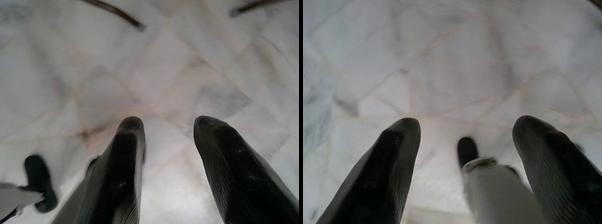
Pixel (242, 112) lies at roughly 66.4 cm from the camera.
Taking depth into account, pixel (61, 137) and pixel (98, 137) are 12.6 cm apart.
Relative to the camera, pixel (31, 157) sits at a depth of 64.1 cm.
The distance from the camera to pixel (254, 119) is 66.3 cm.
